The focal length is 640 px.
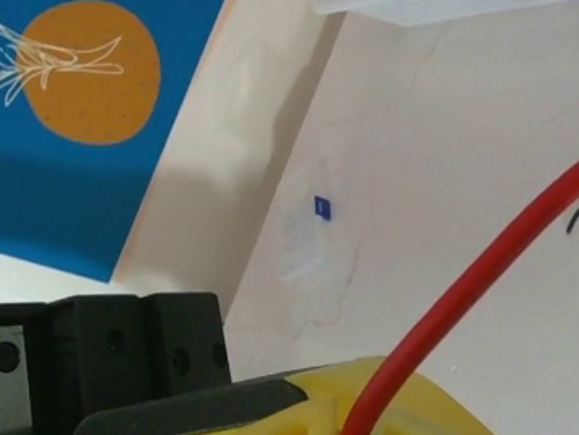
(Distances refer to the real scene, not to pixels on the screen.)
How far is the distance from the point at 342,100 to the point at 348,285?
0.773 feet

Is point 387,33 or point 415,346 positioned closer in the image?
point 415,346

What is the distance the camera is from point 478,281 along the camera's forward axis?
0.076 m

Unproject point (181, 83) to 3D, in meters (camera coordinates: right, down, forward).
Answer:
(-0.131, -0.163, 0.791)

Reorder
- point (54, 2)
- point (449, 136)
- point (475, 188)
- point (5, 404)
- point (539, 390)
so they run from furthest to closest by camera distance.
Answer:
point (54, 2)
point (449, 136)
point (475, 188)
point (539, 390)
point (5, 404)

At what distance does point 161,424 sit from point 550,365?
0.381 meters

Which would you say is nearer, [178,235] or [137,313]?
[137,313]

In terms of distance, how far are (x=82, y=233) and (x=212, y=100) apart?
0.226 meters

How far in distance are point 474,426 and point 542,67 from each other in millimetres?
473

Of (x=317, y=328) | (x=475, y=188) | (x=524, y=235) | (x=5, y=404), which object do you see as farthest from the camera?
(x=317, y=328)

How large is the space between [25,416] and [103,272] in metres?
0.667

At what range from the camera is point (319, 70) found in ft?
2.816

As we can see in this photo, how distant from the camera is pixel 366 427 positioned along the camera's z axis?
7.6 cm

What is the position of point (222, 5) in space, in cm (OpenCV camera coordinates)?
(-8.3, -26.4, 80.0)

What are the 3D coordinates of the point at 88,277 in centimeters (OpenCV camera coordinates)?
(-23.7, 7.1, 77.8)

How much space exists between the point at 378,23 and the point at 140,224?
37.3 centimetres

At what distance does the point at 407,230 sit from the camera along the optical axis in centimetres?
58.3

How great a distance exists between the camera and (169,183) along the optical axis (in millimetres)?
806

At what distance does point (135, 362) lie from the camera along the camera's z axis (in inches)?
6.01

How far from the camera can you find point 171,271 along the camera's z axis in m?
0.827

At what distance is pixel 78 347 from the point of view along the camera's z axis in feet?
0.468

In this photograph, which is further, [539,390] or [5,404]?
[539,390]

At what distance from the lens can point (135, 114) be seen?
77.1 cm
